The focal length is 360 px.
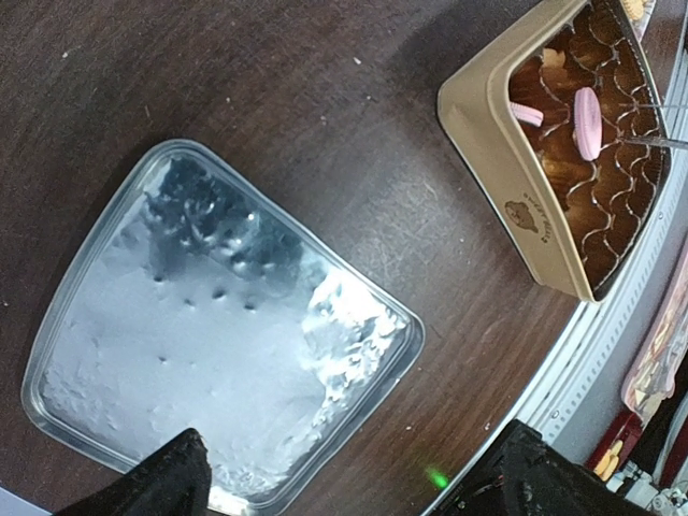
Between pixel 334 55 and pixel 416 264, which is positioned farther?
pixel 416 264

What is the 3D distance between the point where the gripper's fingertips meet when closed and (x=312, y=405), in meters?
0.126

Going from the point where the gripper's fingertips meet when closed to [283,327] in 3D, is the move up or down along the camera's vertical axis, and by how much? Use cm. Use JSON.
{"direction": "up", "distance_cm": 2.1}

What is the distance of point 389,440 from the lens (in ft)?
0.814

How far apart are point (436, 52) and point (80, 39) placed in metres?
0.197

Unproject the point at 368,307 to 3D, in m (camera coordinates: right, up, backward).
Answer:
(0.009, -0.022, -0.208)

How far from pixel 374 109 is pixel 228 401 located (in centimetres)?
18.3

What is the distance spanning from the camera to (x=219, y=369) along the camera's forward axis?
185mm

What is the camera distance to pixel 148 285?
0.159m

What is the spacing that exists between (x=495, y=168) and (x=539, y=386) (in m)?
0.228

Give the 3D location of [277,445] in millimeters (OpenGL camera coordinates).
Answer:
(-48, -113, -210)

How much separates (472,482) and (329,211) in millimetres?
291

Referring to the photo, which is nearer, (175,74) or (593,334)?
(175,74)

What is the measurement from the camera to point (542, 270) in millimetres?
240

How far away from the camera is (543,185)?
171mm

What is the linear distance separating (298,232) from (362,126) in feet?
0.218

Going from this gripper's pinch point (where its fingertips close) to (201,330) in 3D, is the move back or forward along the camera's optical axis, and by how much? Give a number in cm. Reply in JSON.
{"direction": "forward", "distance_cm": 8.2}

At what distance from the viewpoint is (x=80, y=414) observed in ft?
0.513

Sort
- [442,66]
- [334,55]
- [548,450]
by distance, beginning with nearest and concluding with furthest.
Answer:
1. [548,450]
2. [334,55]
3. [442,66]

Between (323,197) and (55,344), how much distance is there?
166mm

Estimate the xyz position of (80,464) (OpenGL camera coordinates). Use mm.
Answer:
(-175, -125, -163)

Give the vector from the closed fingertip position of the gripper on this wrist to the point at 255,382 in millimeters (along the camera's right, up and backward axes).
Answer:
(-57, -11, -101)

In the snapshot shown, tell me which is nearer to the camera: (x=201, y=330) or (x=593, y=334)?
(x=201, y=330)

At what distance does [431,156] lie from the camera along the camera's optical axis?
0.203 m

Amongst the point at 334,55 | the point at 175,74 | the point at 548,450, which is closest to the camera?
the point at 548,450

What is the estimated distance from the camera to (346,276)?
0.649ft

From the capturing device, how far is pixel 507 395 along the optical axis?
0.290m
